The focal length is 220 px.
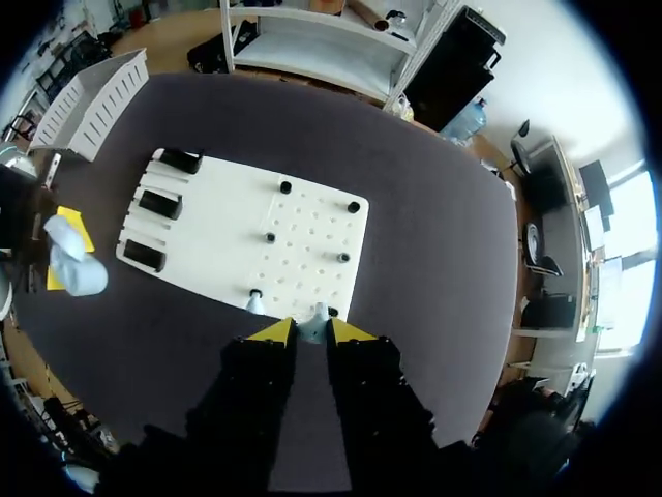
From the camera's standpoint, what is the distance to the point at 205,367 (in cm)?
19.5

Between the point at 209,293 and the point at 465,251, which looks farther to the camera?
the point at 465,251

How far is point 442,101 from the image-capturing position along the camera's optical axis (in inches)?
43.31

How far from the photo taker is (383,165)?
0.931 feet

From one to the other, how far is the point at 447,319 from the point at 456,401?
163mm

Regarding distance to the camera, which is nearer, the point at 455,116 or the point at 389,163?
the point at 389,163

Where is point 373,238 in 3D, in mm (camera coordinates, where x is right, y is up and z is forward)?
(67, 3, 259)

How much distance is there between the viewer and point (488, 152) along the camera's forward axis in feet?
4.76

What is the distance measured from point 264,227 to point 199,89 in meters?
0.28

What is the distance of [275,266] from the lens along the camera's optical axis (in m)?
0.23

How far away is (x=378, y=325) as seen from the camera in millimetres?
239

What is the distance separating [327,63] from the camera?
3.654ft

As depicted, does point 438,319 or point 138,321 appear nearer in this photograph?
point 138,321

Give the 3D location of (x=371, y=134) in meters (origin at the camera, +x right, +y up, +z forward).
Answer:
(0.080, 0.161, 0.293)

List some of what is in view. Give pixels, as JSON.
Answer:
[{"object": "small pale blue earbud", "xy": [312, 320]}]

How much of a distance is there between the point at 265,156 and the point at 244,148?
3.1 cm

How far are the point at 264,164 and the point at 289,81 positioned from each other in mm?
1319

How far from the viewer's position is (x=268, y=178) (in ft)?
0.80
